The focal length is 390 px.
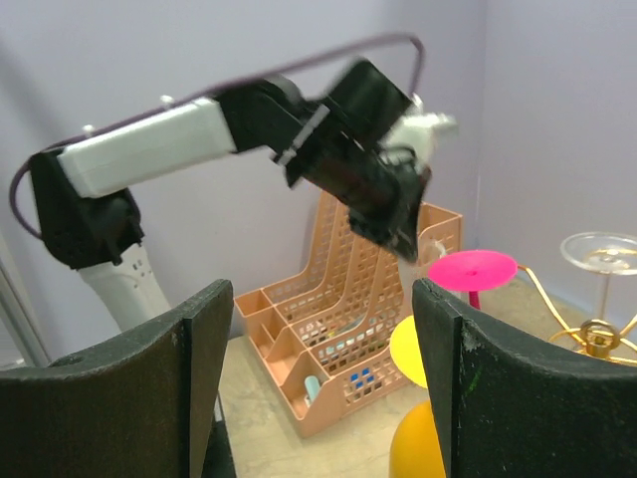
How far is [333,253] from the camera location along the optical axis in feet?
2.634

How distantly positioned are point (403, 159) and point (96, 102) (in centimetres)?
54.6

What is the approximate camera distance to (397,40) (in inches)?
31.33

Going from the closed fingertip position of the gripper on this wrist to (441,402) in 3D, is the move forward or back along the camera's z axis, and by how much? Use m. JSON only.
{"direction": "back", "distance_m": 0.036}

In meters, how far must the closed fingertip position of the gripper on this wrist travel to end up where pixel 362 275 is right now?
0.611

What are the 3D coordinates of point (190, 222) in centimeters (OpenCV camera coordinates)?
(-26.8, -4.4, 77.9)

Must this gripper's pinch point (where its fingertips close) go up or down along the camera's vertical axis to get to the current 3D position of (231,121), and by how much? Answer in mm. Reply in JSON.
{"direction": "up", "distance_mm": 127}

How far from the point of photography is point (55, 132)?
2.128ft

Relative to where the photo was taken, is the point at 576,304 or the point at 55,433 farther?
the point at 576,304

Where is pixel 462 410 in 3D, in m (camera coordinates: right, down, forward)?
(0.034, 0.041, 0.096)

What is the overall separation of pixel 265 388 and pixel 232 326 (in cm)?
22.6

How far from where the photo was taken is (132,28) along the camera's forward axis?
0.634m

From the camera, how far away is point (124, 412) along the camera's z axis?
7.0cm

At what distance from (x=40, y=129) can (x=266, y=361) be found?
1.792 ft

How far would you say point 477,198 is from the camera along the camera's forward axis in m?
1.020

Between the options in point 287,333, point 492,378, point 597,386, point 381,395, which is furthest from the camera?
point 287,333

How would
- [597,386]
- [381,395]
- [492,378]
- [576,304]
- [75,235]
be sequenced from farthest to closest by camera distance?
1. [576,304]
2. [381,395]
3. [75,235]
4. [492,378]
5. [597,386]

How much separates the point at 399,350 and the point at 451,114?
792 millimetres

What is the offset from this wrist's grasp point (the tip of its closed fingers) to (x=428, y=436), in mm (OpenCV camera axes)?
(72, 116, 117)

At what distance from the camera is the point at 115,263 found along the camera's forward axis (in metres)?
0.426

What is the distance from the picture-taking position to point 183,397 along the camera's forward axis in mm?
98

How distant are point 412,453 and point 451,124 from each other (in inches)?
12.93

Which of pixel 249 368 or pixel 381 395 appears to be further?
pixel 249 368

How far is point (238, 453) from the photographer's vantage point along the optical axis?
0.584 m

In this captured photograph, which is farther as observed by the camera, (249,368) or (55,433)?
(249,368)

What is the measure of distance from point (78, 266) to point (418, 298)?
0.405m

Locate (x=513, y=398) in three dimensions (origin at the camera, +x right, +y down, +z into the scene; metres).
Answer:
(0.034, 0.028, 0.070)
